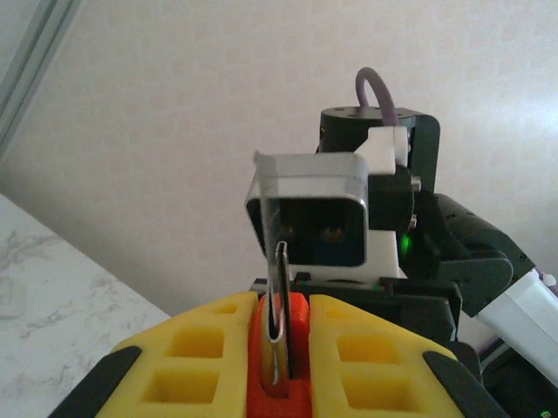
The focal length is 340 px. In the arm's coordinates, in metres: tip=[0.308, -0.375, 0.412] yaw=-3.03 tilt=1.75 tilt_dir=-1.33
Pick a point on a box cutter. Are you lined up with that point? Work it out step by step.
Box cutter: at (301, 357)
Where the gripper would land, going straight down: below the picture
Offset right in the picture ≈ 0.000 m
Offset up in the picture ≈ -0.023 m, ignoring height (the point only appears above the landing spot because of the viewpoint)
Picture right, in the arm's axes = (cos(yaw), sin(yaw)) = (cos(-3.03), sin(-3.03)) = (-0.994, -0.111)
Picture up, in the arm's axes = (-sin(yaw), cos(yaw)) = (0.111, -0.994)
Move = offset right × picture right + offset up × picture up = 0.000 × (-0.994, -0.111) + (-0.023) × (0.111, -0.994) = (-0.003, 0.023) m
Goal = tip + move = (0.308, -0.375) + (-0.003, 0.023) = (0.305, -0.352) m
Length of the move = √((-0.003)² + 0.023²) = 0.023 m
Lined up (within 0.02 m)? 0.023 ≥ 0.02, so no
